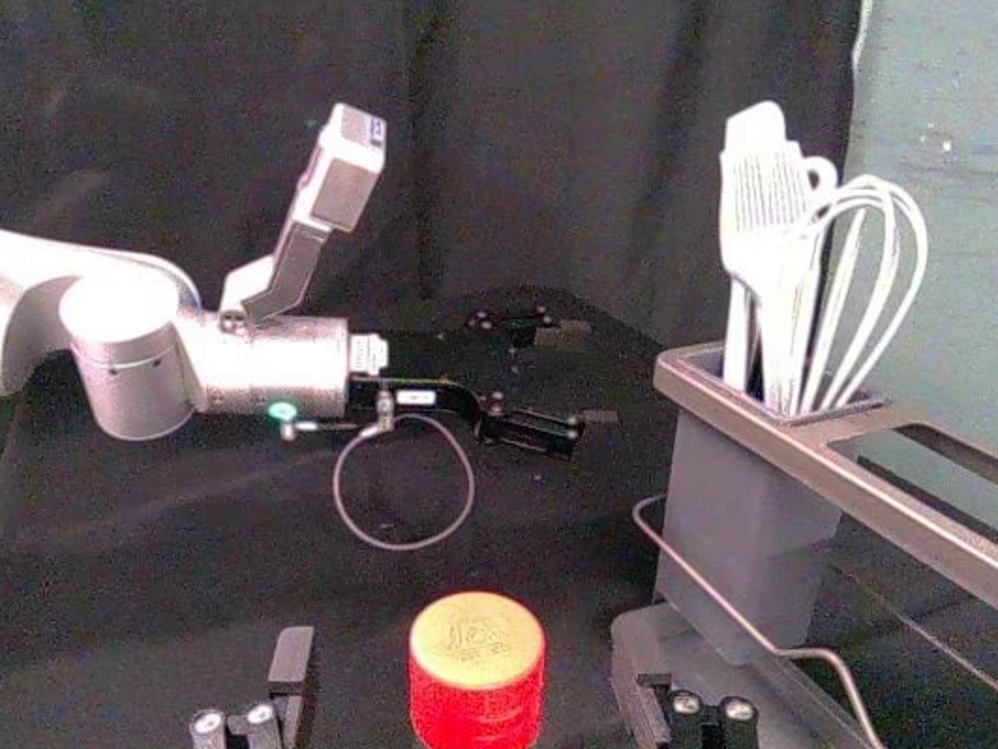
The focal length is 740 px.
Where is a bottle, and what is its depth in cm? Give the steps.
Position in the image: (477, 644)
Edges: (409, 696), (540, 698)
Apparent size = √((540 - 409)² + (698 - 696)²) = 131 px
Physical size ≈ 2.8 cm
Distance from the camera = focal length · physical size / apparent size = 740 · 2.8 / 131 = 15.8 cm
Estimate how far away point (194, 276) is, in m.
0.799
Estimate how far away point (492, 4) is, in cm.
75.9
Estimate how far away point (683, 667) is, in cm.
35.6
